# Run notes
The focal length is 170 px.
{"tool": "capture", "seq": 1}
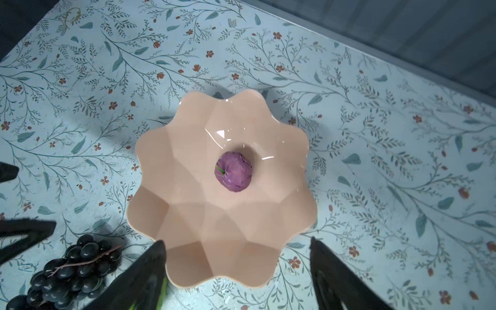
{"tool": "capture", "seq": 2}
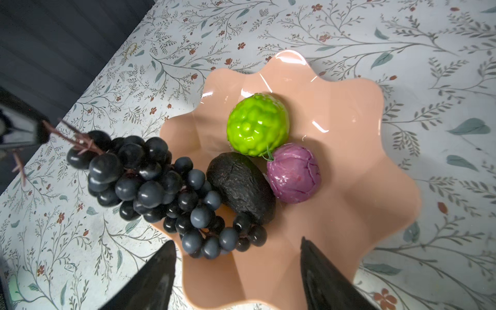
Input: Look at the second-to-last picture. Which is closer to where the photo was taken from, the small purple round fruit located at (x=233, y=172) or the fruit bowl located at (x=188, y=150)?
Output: The small purple round fruit is the nearer one.
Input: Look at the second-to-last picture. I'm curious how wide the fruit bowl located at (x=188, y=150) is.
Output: That'd be about 23.4 centimeters.
